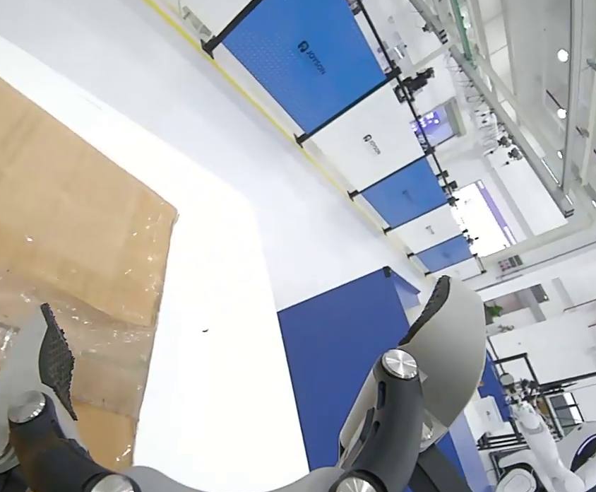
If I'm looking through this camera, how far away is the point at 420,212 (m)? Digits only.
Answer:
4.951
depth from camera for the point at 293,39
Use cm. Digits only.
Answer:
293.7
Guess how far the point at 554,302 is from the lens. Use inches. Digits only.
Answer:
259.0
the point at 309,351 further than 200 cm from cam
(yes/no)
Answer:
no
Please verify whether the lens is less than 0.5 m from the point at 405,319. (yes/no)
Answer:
no
